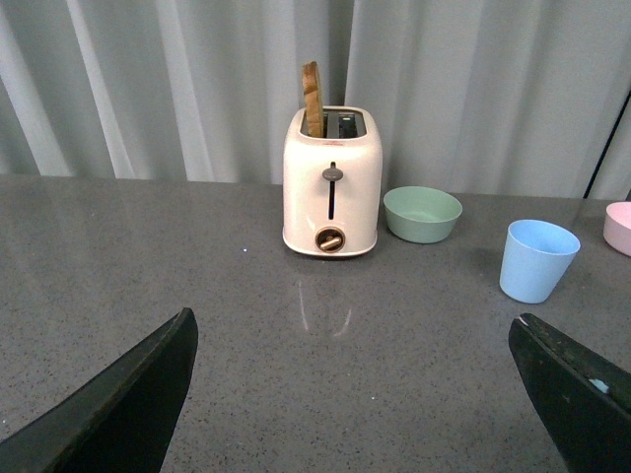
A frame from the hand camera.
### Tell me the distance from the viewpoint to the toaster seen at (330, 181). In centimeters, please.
about 47 cm

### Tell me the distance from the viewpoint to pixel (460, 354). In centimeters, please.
about 41 cm

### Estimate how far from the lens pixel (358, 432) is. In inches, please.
about 13 in

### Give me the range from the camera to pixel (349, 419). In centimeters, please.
about 34 cm

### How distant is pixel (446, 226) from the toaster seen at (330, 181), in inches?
about 8 in

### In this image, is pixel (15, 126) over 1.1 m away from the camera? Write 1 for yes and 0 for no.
0

